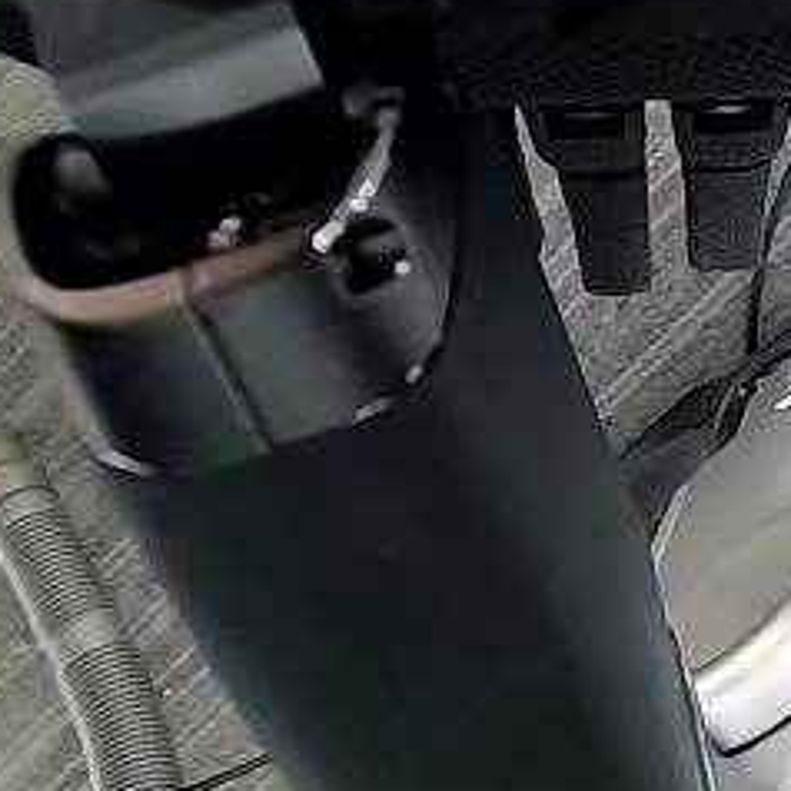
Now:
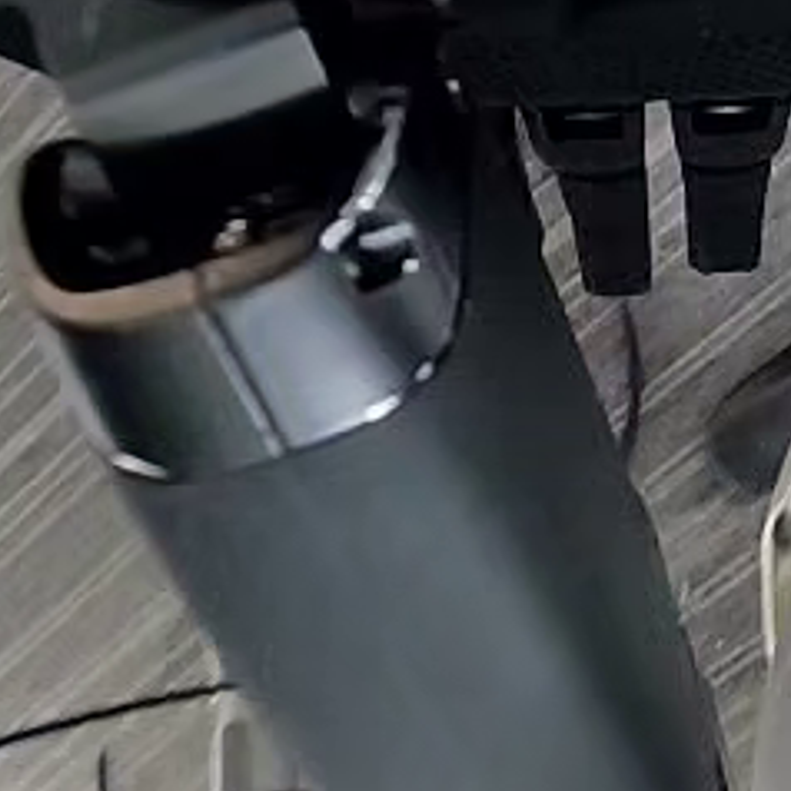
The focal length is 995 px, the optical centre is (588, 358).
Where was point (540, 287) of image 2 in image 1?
on the gripper
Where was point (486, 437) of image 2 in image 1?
on the gripper
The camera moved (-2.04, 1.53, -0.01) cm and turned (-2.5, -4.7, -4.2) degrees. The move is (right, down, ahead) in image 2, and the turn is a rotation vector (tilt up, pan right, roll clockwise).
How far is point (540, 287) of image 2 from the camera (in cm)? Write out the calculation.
In image 1: it moves with the camera, so can't triangulate
Depth: about 8.6 cm
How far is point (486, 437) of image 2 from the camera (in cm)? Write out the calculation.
In image 1: it moves with the camera, so can't triangulate
Depth: about 7.9 cm
